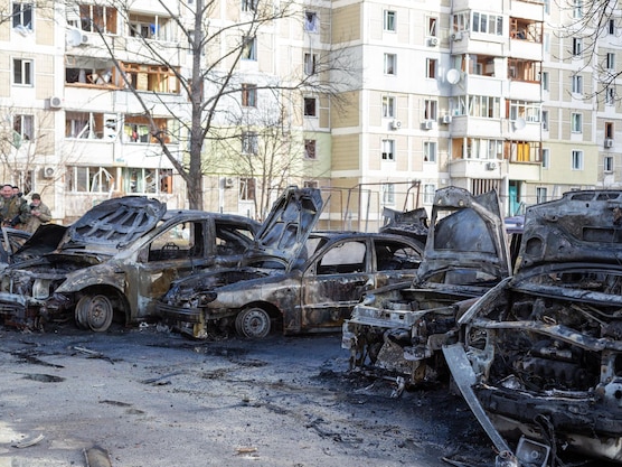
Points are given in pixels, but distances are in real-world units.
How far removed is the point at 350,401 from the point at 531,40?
2019 inches

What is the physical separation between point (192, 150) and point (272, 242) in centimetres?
1199

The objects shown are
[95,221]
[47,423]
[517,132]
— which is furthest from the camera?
[517,132]

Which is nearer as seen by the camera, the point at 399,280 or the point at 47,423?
the point at 47,423

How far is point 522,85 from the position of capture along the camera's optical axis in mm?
55476

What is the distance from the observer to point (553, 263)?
8.56 metres

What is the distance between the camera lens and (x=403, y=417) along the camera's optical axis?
8.63 meters

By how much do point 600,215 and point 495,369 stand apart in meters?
1.78

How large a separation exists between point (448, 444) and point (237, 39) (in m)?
43.3

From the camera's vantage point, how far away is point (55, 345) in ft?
41.3

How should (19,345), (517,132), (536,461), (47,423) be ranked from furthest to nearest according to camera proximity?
(517,132)
(19,345)
(47,423)
(536,461)

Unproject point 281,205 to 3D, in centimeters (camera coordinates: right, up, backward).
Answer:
(-46, 44, -1452)

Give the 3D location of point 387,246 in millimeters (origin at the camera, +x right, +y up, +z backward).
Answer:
(1150, -202, -13925)

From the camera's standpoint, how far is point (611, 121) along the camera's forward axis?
65.5 metres

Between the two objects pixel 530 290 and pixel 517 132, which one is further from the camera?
pixel 517 132

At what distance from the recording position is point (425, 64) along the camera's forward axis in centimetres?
5289

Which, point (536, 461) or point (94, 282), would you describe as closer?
point (536, 461)

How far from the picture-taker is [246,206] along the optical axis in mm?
49232

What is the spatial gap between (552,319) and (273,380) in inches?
142

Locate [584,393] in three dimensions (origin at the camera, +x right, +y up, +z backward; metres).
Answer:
(2.01, -1.18, -6.82)

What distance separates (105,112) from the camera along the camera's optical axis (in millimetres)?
44747

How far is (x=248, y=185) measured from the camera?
4936cm

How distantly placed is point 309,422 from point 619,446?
280 centimetres
